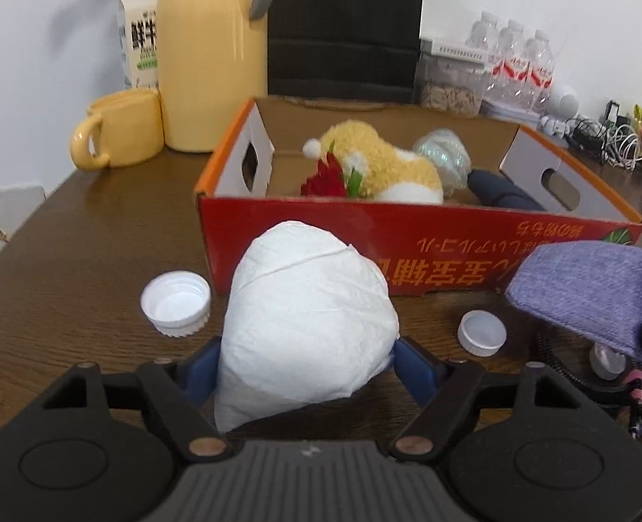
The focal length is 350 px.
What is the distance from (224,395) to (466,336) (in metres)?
0.139

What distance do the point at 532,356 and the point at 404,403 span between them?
93 mm

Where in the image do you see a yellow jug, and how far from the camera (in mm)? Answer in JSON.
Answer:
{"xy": [212, 58], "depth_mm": 329}

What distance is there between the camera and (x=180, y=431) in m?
0.063

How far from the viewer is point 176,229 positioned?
0.271 m

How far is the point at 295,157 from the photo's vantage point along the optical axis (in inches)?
15.01

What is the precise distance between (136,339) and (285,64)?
0.444 m

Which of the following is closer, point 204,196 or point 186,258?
point 204,196

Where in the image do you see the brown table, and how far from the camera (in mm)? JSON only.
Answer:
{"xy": [77, 248], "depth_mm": 245}

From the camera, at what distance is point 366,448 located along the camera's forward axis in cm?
6.0

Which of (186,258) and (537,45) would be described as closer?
(186,258)

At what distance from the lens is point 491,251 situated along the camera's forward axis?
0.198 meters

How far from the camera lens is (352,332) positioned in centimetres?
12.2

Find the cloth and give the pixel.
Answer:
[608, 290]

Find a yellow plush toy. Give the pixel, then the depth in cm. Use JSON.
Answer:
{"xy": [381, 162], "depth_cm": 23.5}

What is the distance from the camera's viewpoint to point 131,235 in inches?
10.31

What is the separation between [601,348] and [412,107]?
0.302 meters

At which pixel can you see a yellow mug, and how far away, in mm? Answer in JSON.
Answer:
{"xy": [120, 136], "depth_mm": 345}

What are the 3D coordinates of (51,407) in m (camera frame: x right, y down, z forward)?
(-0.069, 0.038, 0.066)

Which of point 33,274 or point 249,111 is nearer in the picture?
point 33,274

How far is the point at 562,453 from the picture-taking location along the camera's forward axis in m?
0.049

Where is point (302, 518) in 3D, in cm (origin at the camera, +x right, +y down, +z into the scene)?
(-0.3, 3.8, 4.2)

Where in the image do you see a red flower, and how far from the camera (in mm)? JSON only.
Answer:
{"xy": [326, 179], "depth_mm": 229}
